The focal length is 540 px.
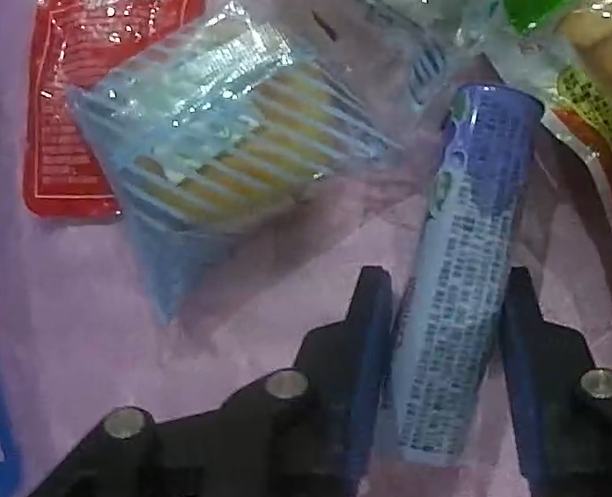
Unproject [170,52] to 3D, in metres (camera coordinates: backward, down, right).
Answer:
(-0.123, -0.045, -0.035)

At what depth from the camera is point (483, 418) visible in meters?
0.116

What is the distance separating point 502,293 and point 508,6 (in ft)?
0.183

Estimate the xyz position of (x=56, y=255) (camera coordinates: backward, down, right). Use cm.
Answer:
(-14.9, 0.5, -7.4)

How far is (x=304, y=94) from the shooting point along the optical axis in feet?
0.384

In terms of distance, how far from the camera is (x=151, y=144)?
0.120 metres

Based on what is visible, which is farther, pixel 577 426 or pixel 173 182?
pixel 173 182

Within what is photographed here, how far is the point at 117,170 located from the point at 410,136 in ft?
0.236

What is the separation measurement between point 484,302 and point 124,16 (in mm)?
126

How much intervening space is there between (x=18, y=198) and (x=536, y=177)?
0.152m

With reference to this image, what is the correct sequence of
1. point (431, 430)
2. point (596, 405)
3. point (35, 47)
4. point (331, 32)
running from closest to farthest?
point (596, 405)
point (431, 430)
point (331, 32)
point (35, 47)

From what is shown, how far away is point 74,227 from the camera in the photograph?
148mm

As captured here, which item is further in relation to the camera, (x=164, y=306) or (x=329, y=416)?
(x=164, y=306)

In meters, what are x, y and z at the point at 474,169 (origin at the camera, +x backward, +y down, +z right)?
(-0.099, -0.015, 0.032)

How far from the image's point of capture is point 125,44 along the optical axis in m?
0.142

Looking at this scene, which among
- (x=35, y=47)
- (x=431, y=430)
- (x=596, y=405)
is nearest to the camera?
(x=596, y=405)

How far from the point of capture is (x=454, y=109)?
10.5 cm

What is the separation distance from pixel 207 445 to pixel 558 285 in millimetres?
84

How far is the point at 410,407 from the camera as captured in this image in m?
0.098

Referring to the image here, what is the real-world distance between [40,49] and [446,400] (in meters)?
0.145

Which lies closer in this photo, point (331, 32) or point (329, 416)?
point (329, 416)

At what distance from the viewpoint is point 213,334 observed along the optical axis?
134mm

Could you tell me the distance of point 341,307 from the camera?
127 mm
